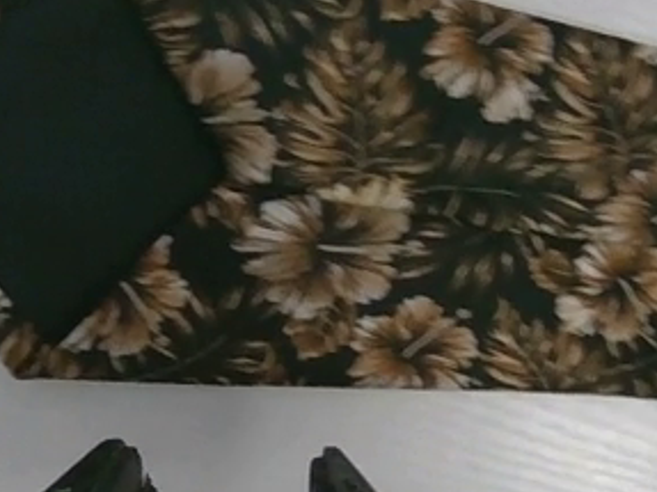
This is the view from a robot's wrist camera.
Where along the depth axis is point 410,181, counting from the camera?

It's about 185mm away.

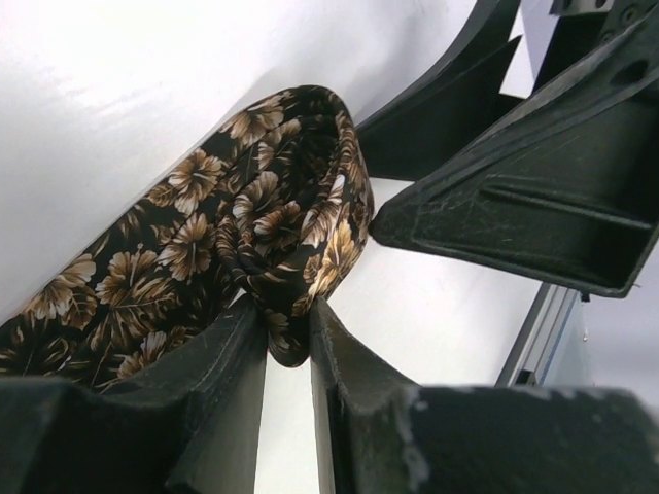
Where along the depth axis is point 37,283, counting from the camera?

It's about 126mm away.

